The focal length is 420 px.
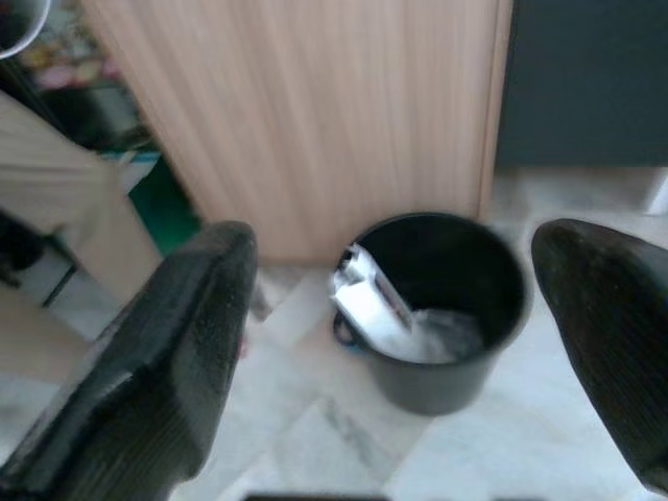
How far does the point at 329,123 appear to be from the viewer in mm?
659

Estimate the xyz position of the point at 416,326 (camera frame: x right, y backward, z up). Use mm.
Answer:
(160, -806, -156)

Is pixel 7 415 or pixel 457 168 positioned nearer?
pixel 457 168

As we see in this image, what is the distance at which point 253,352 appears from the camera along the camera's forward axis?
93.2 centimetres

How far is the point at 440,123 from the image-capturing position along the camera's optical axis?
0.624 meters

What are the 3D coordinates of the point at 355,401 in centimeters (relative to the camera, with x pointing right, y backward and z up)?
(4.3, -81.6, -30.5)

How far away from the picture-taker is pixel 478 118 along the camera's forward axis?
0.607 meters

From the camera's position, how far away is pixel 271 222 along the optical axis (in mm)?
852

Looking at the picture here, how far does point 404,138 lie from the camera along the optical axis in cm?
65.3

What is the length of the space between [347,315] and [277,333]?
35.9 cm

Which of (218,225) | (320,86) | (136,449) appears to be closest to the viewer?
(136,449)

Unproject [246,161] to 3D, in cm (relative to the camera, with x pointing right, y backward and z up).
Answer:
(-15.4, -74.5, 14.8)

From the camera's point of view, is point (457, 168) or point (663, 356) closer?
point (663, 356)

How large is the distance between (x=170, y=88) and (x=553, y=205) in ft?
2.950

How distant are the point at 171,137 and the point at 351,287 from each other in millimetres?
413

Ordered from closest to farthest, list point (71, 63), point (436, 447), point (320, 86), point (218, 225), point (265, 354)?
point (218, 225) → point (320, 86) → point (436, 447) → point (265, 354) → point (71, 63)

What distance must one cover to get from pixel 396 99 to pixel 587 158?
0.437m

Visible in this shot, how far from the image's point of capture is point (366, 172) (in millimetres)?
715

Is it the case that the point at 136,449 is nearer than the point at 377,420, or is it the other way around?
the point at 136,449

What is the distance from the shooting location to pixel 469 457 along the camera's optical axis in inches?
28.02

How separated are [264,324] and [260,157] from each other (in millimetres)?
418

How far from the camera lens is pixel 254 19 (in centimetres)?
56.1

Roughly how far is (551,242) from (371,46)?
539 mm
